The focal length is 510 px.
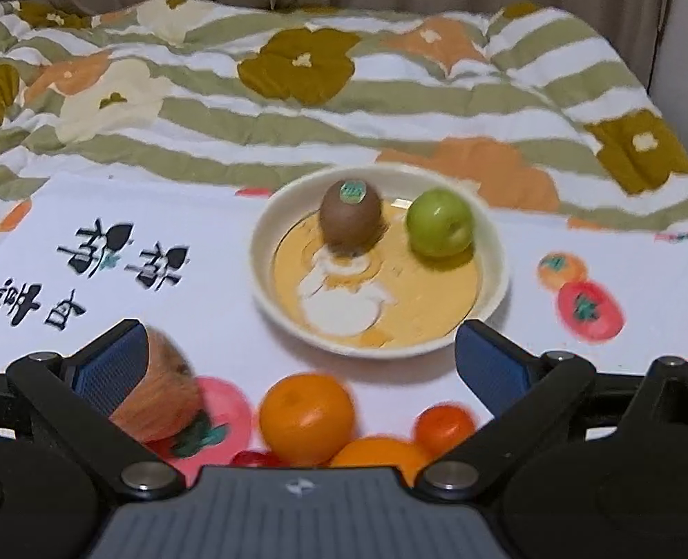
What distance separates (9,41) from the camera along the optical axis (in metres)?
1.043

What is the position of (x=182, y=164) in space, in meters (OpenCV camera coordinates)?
(-0.268, -0.188, 0.812)

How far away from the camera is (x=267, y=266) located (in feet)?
1.278

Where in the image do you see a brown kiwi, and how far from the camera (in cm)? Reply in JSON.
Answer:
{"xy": [351, 209], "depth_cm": 39.4}

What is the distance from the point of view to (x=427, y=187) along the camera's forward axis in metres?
0.436

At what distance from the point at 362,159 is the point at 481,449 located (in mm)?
743

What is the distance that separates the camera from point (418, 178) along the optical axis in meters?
0.436

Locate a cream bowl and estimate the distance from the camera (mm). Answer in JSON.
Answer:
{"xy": [263, 277], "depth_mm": 374}

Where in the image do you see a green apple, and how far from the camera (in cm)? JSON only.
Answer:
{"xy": [441, 223], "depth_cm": 37.6}

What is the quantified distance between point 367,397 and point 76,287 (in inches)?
9.89

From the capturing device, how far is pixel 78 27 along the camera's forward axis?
4.205 ft

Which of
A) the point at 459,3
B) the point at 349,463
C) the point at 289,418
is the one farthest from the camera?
the point at 459,3

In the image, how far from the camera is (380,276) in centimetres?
39.4

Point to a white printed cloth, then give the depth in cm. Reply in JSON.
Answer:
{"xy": [636, 263], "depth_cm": 40.5}

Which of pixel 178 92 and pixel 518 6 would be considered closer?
pixel 178 92

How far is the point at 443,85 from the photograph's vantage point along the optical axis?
875 millimetres

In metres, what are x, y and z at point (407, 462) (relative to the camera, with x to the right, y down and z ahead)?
(0.033, 0.095, 0.252)

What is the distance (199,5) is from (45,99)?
1.605 feet

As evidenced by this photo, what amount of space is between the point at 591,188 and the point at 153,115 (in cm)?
76.8

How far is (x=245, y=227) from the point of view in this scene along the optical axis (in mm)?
438

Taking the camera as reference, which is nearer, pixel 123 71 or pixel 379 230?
pixel 379 230
